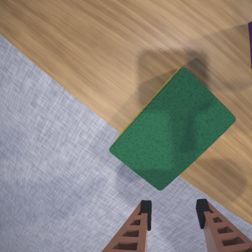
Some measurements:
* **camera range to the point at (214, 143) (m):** 0.190
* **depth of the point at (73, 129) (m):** 0.219
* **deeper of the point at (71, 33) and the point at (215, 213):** point at (71, 33)
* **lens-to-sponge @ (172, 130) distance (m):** 0.155
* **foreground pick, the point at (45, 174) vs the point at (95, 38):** point at (95, 38)
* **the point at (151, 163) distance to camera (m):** 0.168
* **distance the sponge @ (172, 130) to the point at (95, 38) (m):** 0.118
